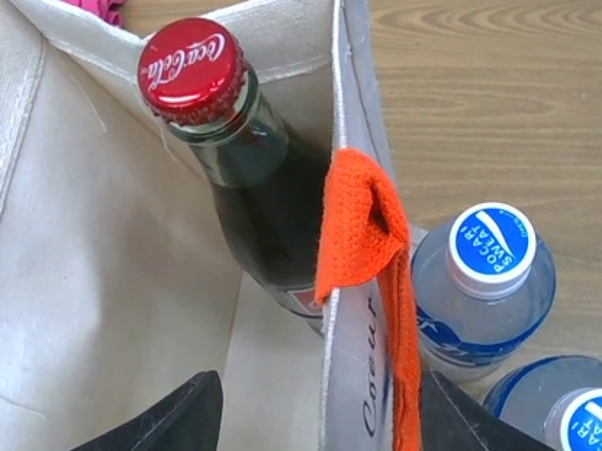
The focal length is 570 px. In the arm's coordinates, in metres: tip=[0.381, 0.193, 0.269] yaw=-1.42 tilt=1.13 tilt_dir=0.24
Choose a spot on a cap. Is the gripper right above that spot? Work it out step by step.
Cap: at (193, 64)
Going straight down, the gripper lands at: (399, 429)
Error right in the image ~ -0.023 m
Error up in the image ~ 0.075 m
Image right, in the arm's axes = (cos(yaw), sin(yaw)) = (cos(-1.42), sin(-1.42)) = (0.150, -0.989)
Image up, in the arm's axes = (-sin(yaw), cos(yaw)) = (0.989, 0.150)
Move = error right * image right + error up * image up = -0.023 * (0.150, -0.989) + 0.075 * (0.989, 0.150) = (0.071, 0.034) m
New position = tip + move = (0.381, 0.193) + (0.071, 0.034) = (0.452, 0.227) m
Length of the move = sqrt(0.071**2 + 0.034**2) = 0.079 m
Lined up (within 0.02 m)? 0.079 >= 0.02, so no
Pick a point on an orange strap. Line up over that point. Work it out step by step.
Orange strap: at (363, 235)
Going straight down, the gripper lands at: (399, 429)
Error right in the image ~ 0.015 m (as if seen from straight overhead; perspective puts the point's pixel left of the landing spot)
Error up in the image ~ 0.036 m
Image right, in the arm's axes = (cos(yaw), sin(yaw)) = (cos(-1.42), sin(-1.42)) = (0.150, -0.989)
Image up, in the arm's axes = (-sin(yaw), cos(yaw)) = (0.989, 0.150)
Move = error right * image right + error up * image up = 0.015 * (0.150, -0.989) + 0.036 * (0.989, 0.150) = (0.038, -0.009) m
New position = tip + move = (0.381, 0.193) + (0.038, -0.009) = (0.419, 0.184) m
Length of the move = sqrt(0.038**2 + (-0.009)**2) = 0.039 m
Already lined up (within 0.02 m)? 0.039 >= 0.02, so no
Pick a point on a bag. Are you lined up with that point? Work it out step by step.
Bag: at (64, 282)
Going straight down, the gripper lands at: (399, 429)
Error right in the image ~ -0.118 m
Error up in the image ~ 0.051 m
Image right, in the arm's axes = (cos(yaw), sin(yaw)) = (cos(-1.42), sin(-1.42)) = (0.150, -0.989)
Image up, in the arm's axes = (-sin(yaw), cos(yaw)) = (0.989, 0.150)
Move = error right * image right + error up * image up = -0.118 * (0.150, -0.989) + 0.051 * (0.989, 0.150) = (0.033, 0.124) m
New position = tip + move = (0.381, 0.193) + (0.033, 0.124) = (0.414, 0.317) m
Length of the move = sqrt(0.033**2 + 0.124**2) = 0.128 m
Lined up (within 0.02 m)? 0.128 >= 0.02, so no
